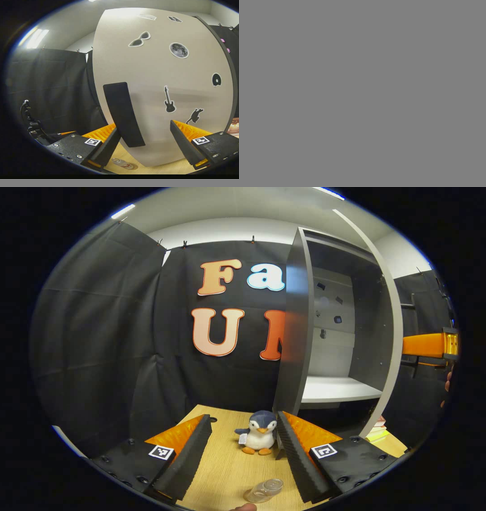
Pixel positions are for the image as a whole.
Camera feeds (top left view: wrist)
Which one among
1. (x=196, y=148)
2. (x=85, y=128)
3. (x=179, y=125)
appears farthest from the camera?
(x=85, y=128)

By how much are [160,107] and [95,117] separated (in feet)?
3.119

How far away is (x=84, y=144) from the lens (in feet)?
0.251

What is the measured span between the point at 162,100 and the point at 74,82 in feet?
3.465

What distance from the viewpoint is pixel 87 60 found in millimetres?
1009

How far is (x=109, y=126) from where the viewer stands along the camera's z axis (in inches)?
5.26

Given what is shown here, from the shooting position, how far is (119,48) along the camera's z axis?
0.167 m

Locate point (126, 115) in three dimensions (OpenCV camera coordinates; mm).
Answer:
(8, 40, 123)

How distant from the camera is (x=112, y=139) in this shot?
0.105 meters

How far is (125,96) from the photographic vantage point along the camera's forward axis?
120 mm

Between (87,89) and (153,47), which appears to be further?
(87,89)

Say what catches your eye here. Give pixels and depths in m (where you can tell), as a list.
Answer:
- bottle (124,164)
- cabinet door (162,96): 0.147 m
- wooden table (162,169)

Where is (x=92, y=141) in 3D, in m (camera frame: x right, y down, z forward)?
(-0.033, 0.061, 0.085)

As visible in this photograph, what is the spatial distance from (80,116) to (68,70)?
63.4 centimetres

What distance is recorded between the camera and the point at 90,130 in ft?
2.930

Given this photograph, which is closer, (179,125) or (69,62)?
(179,125)

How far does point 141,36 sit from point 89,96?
86.8cm

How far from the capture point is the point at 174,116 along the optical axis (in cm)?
14.2
